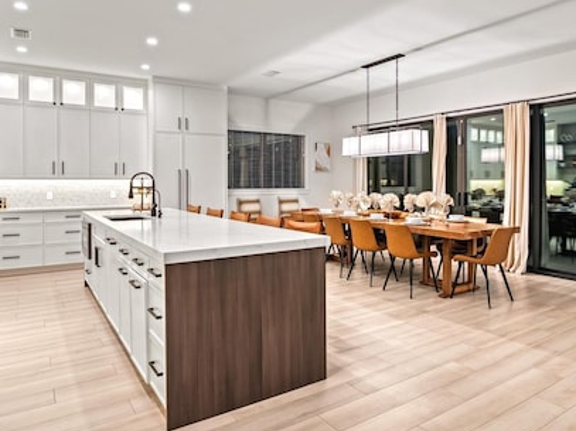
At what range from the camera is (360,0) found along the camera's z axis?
12.5 feet

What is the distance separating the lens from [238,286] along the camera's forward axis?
241 cm

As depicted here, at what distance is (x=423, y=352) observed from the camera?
10.5 ft

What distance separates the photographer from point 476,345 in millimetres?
3308

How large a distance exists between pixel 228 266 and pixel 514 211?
4.97 meters

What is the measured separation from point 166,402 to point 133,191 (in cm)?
249

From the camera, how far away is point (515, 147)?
19.2 feet

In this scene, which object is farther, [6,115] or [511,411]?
[6,115]

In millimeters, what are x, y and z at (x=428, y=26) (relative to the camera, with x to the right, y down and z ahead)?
(1507, -2040, 4435)

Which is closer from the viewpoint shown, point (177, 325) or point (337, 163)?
point (177, 325)

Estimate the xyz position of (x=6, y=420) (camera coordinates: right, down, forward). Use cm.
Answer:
(-147, 107, 242)

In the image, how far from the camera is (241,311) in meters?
2.42

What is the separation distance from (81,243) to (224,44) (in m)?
3.39

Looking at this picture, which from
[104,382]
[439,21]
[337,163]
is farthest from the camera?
[337,163]

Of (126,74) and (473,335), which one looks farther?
(126,74)

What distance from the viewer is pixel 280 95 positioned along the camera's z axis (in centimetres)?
823

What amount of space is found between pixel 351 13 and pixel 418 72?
2.64m

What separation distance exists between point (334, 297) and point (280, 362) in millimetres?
2169

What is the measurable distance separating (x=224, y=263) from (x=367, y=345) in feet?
5.08

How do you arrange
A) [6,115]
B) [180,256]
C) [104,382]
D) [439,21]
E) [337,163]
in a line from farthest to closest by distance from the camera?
[337,163]
[6,115]
[439,21]
[104,382]
[180,256]

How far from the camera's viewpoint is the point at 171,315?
2.21m

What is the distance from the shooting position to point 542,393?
257cm

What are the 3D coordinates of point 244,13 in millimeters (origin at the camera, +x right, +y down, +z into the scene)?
(-432, -2007, 4151)
